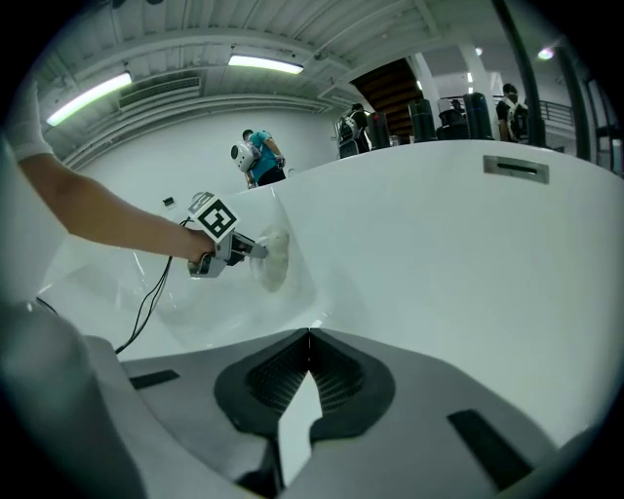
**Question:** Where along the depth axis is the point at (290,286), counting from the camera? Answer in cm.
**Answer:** Estimated at 57.2 cm.

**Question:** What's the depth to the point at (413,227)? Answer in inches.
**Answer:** It's roughly 9.3 in from the lens.

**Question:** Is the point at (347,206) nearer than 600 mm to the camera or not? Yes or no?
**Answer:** Yes.

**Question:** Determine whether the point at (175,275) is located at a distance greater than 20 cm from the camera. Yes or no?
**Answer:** Yes.

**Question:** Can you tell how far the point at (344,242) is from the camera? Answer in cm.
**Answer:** Roughly 38.4 cm from the viewpoint.

